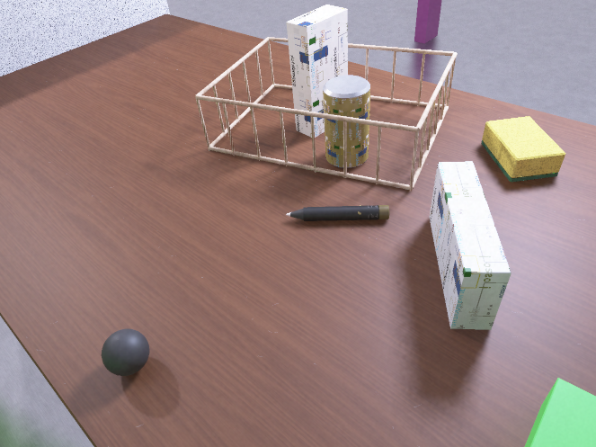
Between the sponge at column 522, row 149 and the box at column 467, row 247, the one more in the foreground is the box.
Between the can at column 346, row 104 and pixel column 560, row 414, the one more in the foreground is pixel column 560, row 414.
Between the marker at column 342, row 213 and pixel column 469, row 421, the one more in the foreground is pixel column 469, row 421.
Between pixel column 90, row 71 and pixel column 493, row 379, the one more in the foreground is pixel column 493, row 379.
Between pixel column 344, row 289 and pixel column 408, row 96, the one more in the foreground is pixel column 344, row 289.
The range from the camera to pixel column 36, row 374 is 1.254 metres.
A string stretched from the marker at column 342, row 213 to the sponge at column 522, row 149 would measure 0.265 metres.
